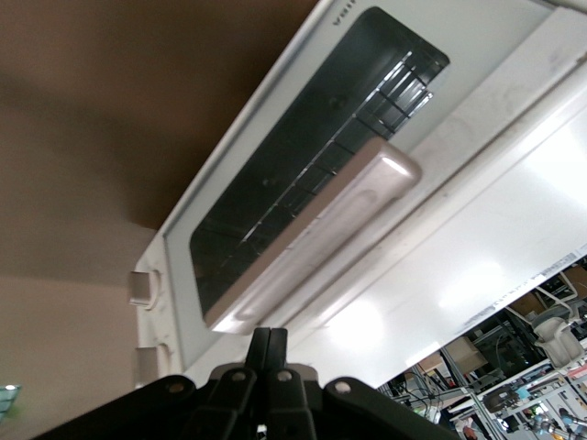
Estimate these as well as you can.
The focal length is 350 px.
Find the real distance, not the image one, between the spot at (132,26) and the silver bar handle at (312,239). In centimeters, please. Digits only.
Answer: 19.8
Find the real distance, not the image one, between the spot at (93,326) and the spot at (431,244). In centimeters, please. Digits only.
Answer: 47.3
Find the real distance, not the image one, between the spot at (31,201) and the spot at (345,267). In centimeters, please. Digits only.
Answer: 29.0
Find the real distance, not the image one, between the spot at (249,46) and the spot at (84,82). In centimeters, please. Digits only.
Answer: 12.3
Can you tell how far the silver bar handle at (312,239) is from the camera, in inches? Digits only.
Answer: 6.3
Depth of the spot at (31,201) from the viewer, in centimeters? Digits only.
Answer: 30.3
